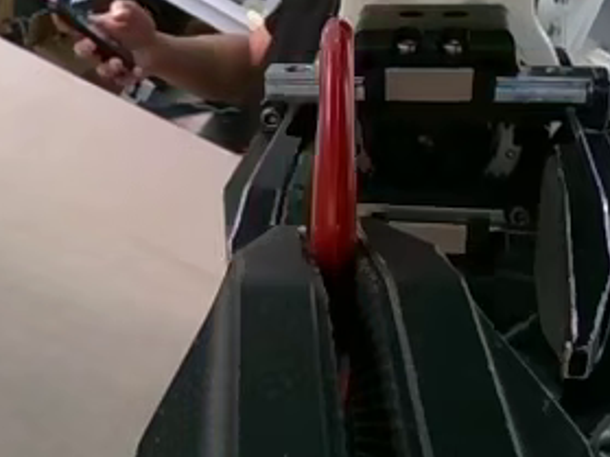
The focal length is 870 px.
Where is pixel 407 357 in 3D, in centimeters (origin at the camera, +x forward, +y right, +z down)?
(7.0, 0.8, 1.0)

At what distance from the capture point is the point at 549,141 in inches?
7.77

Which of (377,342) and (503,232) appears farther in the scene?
(503,232)

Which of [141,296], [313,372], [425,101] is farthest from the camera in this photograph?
[141,296]

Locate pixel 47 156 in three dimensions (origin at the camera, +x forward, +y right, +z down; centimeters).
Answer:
(51.8, -15.8, -4.4)

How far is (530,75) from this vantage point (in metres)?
0.19

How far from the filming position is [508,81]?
0.19 meters

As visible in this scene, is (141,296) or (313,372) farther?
(141,296)

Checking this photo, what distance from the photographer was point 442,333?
72 mm

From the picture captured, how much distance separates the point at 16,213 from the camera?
1.468ft

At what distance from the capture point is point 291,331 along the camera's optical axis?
71 mm

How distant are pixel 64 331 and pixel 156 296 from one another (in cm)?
7.1

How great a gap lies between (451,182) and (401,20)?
3.8 centimetres

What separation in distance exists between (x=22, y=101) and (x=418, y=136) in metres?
0.44

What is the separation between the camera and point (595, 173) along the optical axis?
0.578 ft

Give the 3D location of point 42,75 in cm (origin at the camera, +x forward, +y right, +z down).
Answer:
(63.4, -19.8, -11.5)

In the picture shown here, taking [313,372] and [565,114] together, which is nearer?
[313,372]

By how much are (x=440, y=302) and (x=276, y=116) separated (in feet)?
0.44

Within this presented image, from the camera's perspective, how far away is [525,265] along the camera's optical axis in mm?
201

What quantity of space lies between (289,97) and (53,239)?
280 mm

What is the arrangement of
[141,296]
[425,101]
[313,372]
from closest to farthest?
[313,372] → [425,101] → [141,296]

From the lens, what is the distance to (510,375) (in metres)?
0.07

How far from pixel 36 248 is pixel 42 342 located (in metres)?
0.07
